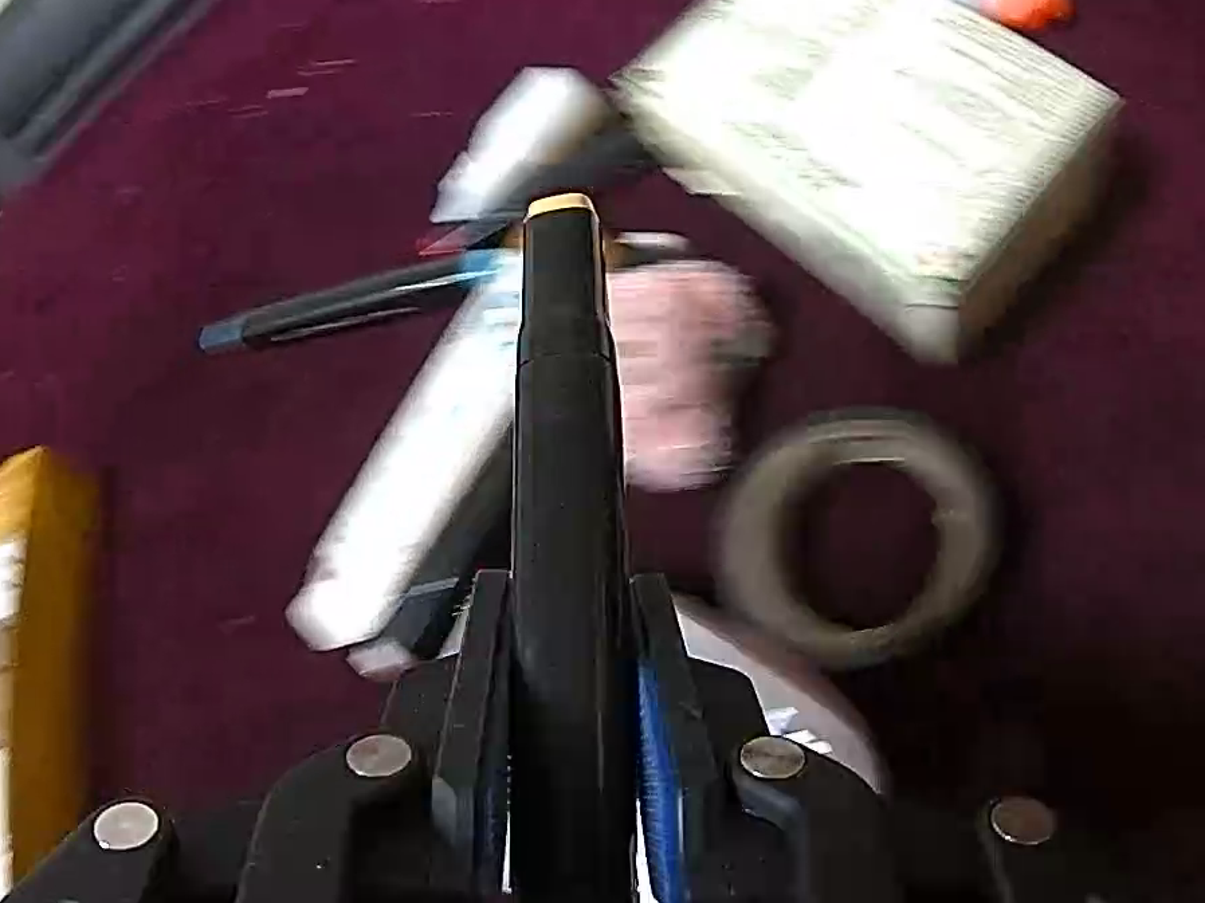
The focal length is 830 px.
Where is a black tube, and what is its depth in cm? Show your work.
Location: (574, 683)
Edge pixels: (513, 680), (634, 680)
Size in pixels = 634 - 513 = 121 px
True size ≈ 1.5 cm
Distance = focal length * true size / size in pixels = 830 * 1.5 / 121 = 10.3 cm
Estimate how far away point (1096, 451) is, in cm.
15.3
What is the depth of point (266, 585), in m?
0.267
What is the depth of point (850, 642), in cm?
16.0
